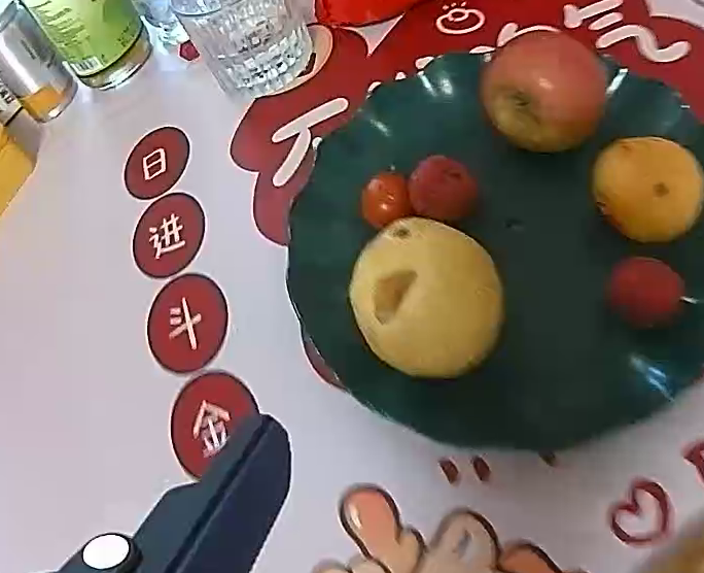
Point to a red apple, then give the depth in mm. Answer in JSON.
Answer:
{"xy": [546, 91], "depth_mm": 299}

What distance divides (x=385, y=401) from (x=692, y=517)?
0.493 feet

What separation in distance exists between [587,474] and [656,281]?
94 mm

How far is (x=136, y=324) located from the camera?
14.82 inches

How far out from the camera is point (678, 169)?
0.262 metres

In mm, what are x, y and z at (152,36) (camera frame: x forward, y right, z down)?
(510, -184, -212)

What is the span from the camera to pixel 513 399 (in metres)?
0.279

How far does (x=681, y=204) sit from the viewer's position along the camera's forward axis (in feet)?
0.860

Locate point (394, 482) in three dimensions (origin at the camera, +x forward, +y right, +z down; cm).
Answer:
(29.1, 1.8, 9.3)

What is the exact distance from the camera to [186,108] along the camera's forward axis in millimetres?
452

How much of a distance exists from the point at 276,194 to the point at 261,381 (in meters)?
0.119

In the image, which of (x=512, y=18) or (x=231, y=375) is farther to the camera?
(x=512, y=18)

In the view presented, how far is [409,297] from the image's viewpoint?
265 millimetres

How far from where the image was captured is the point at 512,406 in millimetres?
276

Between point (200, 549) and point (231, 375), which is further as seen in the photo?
point (231, 375)

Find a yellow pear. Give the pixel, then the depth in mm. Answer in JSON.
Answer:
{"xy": [425, 297], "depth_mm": 262}

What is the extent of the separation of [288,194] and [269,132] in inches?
2.27

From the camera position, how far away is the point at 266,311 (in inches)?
13.90

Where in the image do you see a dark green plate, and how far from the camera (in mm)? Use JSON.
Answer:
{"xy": [551, 374], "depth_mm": 284}

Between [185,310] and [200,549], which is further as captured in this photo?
[185,310]

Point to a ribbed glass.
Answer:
(245, 34)
